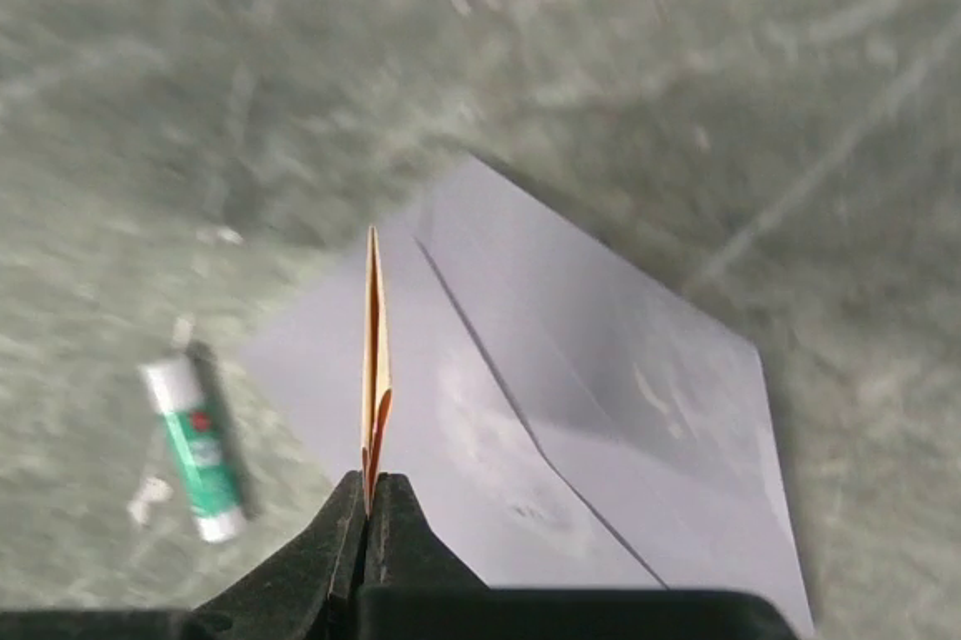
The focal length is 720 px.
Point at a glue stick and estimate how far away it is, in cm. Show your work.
Pixel: (173, 386)
Edges: (165, 359), (229, 539)
Size in pixels = sqrt((229 - 165)**2 + (539 - 359)**2) = 191 px
True size ~ 8.2 cm
Depth = focal length * true size / size in pixels = 720 * 8.2 / 191 = 30.9 cm
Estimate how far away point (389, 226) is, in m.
0.271
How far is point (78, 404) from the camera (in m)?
0.334
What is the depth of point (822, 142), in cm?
22.9
